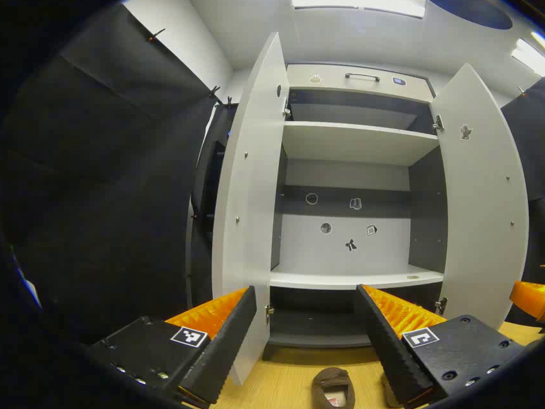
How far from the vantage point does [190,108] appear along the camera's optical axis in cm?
102.4

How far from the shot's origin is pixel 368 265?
0.68 metres

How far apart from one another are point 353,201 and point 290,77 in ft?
1.87

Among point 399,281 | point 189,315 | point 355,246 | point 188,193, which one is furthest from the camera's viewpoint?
point 188,193

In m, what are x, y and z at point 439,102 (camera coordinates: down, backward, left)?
(-0.362, -0.389, -0.490)

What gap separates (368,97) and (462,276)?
0.67 m

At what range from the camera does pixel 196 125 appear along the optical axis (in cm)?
108.8

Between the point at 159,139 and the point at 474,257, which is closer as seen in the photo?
the point at 474,257

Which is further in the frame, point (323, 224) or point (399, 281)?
point (323, 224)

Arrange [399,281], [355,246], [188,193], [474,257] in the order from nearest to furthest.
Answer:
1. [474,257]
2. [399,281]
3. [355,246]
4. [188,193]

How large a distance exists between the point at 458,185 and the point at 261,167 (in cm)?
46.9

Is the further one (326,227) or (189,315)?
(326,227)

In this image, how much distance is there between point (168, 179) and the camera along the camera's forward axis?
935 millimetres

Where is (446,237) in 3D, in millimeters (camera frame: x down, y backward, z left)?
(108, -388, -448)

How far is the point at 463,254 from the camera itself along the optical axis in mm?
297

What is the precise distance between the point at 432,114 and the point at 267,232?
650mm

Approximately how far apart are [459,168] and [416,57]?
2.19 metres

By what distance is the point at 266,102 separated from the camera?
34.9cm

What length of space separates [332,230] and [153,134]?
95.3cm

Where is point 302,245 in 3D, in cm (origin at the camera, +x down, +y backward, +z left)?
(17.1, -73.0, -10.5)

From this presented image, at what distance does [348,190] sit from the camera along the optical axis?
0.71 meters

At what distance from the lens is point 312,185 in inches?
29.02

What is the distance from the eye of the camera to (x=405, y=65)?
54.93 inches
